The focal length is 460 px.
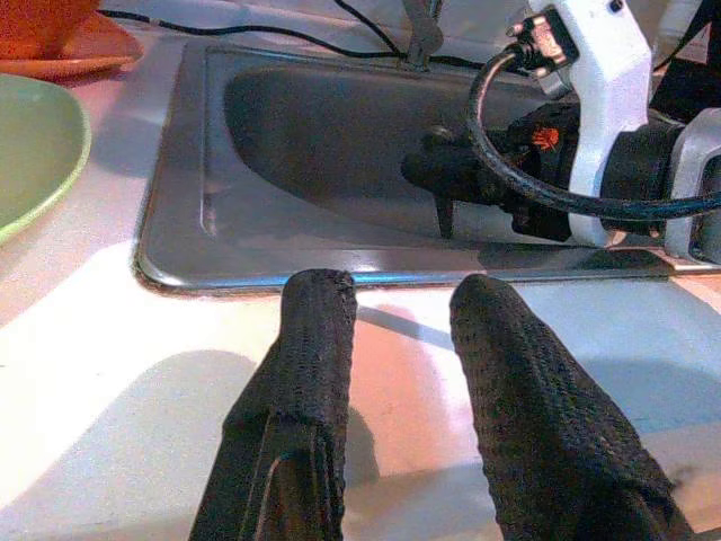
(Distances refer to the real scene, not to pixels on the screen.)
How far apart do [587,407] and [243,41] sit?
1.698ft

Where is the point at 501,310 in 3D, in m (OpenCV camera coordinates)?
(0.025, 0.007, 0.082)

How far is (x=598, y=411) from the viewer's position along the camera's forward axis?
6.2 cm

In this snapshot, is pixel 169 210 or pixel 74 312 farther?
pixel 169 210

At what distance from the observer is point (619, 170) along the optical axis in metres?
0.189

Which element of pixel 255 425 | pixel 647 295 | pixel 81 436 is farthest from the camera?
pixel 647 295

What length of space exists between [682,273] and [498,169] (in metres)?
0.123

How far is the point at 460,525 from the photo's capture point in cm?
10.8

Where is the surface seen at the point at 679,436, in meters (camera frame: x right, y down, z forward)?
(0.099, 0.052, 0.141)

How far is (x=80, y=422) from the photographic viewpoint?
0.356ft

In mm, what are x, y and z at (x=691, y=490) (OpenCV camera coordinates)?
(93, 62, 128)

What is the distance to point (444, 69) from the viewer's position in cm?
54.5

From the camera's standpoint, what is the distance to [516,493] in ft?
0.219

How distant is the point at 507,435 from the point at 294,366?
0.034 metres

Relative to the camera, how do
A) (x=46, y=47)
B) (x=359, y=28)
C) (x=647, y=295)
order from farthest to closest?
1. (x=359, y=28)
2. (x=46, y=47)
3. (x=647, y=295)

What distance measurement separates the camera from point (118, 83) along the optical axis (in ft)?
0.972

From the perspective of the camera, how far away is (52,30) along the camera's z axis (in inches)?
11.11

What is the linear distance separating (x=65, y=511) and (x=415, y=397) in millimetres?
86

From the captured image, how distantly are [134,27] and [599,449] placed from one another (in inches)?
20.27

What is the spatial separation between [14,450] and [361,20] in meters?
0.509

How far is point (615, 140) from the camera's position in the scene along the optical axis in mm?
192

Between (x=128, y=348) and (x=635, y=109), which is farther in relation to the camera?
(x=635, y=109)

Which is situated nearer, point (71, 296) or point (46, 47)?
point (71, 296)
